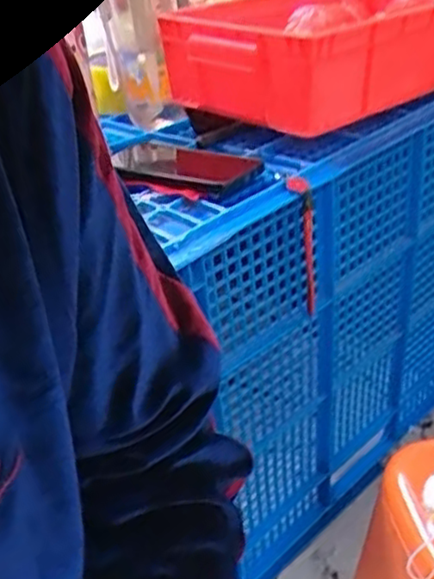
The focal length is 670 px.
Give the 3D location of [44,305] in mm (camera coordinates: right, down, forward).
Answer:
(-67, 7, 264)

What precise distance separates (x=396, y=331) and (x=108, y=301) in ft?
2.208

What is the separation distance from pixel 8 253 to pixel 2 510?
0.099 meters

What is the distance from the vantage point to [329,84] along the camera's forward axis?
772 millimetres

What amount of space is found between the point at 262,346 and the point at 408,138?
0.961ft

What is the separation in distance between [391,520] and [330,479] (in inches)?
14.07

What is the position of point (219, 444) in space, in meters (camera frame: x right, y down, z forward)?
(0.001, 0.090, 0.384)

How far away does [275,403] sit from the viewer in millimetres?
783

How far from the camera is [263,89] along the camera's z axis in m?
0.717

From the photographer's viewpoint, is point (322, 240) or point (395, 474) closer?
point (395, 474)

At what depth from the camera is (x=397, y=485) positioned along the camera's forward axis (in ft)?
1.934

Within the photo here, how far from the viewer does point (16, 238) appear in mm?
250

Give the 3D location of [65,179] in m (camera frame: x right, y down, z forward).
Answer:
(-0.056, -0.040, 0.259)

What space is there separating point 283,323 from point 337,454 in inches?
11.65

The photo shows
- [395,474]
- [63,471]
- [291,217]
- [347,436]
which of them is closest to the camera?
[63,471]

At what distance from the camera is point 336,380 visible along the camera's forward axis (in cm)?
82.5

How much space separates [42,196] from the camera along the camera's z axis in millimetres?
254

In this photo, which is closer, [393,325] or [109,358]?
[109,358]

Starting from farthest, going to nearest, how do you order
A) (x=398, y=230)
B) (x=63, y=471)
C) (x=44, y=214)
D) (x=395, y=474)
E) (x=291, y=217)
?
(x=398, y=230)
(x=291, y=217)
(x=395, y=474)
(x=63, y=471)
(x=44, y=214)

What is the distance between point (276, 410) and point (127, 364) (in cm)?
50.0

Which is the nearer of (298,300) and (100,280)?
(100,280)

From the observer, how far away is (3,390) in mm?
256

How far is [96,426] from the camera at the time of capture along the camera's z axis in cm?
31.2
